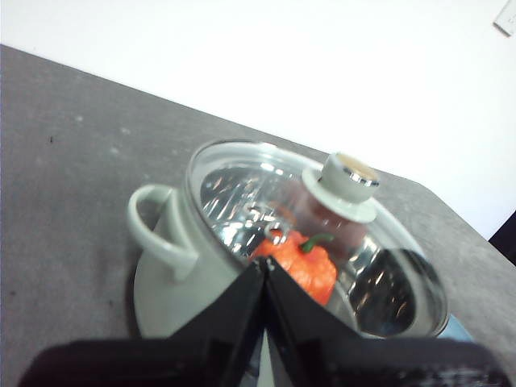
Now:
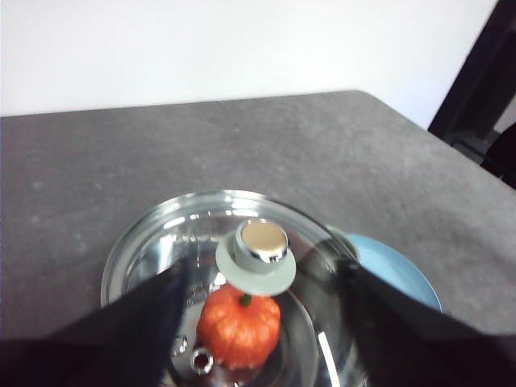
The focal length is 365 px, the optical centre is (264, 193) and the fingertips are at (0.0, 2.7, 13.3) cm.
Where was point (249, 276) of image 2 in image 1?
[333, 198]
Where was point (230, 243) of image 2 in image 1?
[317, 172]
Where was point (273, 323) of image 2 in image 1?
[328, 279]
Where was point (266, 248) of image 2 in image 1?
[358, 170]
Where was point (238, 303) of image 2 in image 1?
[297, 248]
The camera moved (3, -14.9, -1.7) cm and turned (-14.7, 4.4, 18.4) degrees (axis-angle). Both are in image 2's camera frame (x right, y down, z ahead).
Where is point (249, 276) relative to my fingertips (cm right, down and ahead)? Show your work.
Match in image 1: (333, 198)
Lens distortion: small
Without the rotation = (333, 198) rotated by (14.7, -4.4, -18.4) degrees = (289, 86)
Parallax in y = 86 - 276 = -190 px
Pixels from centre = 86 - 193 = -107 px
Depth = (focal length * move down - pixels from centre * move ahead) / parallax = (365 * (-14.9) - (-107) * (-1.7)) / (-190) = (-5438.5 - 181.9) / (-190) = -5620.4 / (-190) = 29.6 cm
Right of the camera = (x - centre x) * depth / focal length = (249 - 264) * 29.6 / 365 = -1.2 cm
Down from the camera = (y - centre y) * depth / focal length = (276 - 193) * 29.6 / 365 = 6.7 cm
Offset = (right, down, depth) - fingertips = (-1.2, 6.7, 29.6) - (0.0, 2.7, 13.3) = (-1.2, 4.0, 16.3) cm
Between the fingers? no
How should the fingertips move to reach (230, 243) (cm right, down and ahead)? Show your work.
Match in image 1: (317, 172)
Lens distortion: small
Without the rotation = (317, 172) rotated by (14.7, -4.4, -18.4) degrees = (266, 64)
Parallax in y = 64 - 243 = -179 px
Pixels from centre = 64 - 193 = -129 px
Depth = (focal length * move down - pixels from centre * move ahead) / parallax = (365 * (-14.9) - (-129) * (-1.7)) / (-179) = (-5438.5 - 219.3) / (-179) = -5657.8 / (-179) = 31.6 cm
Right of the camera = (x - centre x) * depth / focal length = (230 - 264) * 31.6 / 365 = -2.9 cm
Down from the camera = (y - centre y) * depth / focal length = (243 - 193) * 31.6 / 365 = 4.3 cm
Offset = (right, down, depth) - fingertips = (-2.9, 4.3, 31.6) - (0.0, 2.7, 13.3) = (-2.9, 1.6, 18.3) cm
Between the fingers? no
